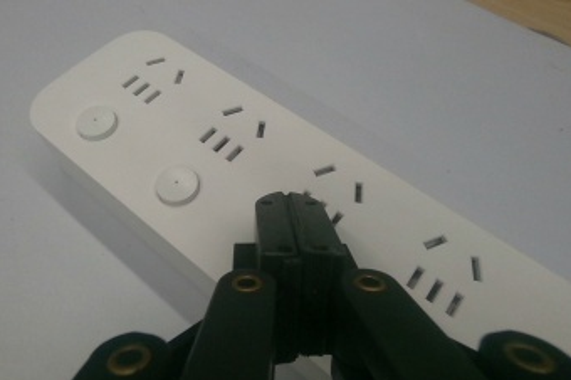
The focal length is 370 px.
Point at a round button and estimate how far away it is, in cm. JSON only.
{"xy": [98, 118], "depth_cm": 13.4}
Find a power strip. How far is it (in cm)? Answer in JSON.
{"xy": [177, 142], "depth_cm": 13.1}
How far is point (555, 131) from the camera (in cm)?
17.4
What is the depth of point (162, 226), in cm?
11.6
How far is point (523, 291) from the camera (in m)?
0.106
